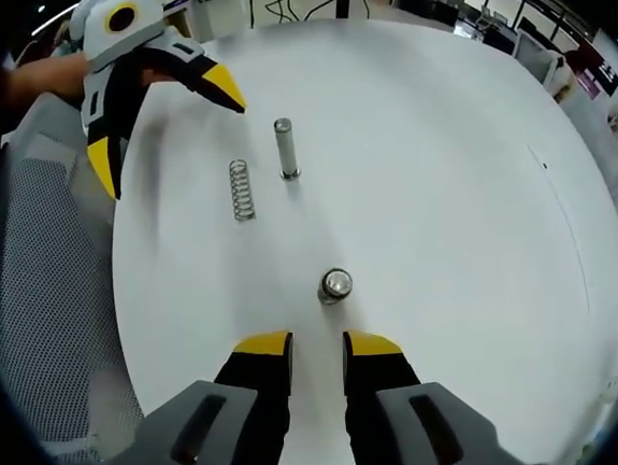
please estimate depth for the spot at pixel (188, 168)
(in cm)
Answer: Approx. 19.4 centimetres
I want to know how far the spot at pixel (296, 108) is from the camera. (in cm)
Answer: Approx. 21.8 centimetres
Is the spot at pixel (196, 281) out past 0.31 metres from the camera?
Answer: No
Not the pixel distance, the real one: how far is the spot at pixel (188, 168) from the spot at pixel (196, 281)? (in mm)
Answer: Approx. 111 millimetres
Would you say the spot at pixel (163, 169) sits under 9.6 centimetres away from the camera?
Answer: No
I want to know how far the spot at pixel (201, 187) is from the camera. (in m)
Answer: Approx. 0.185 metres
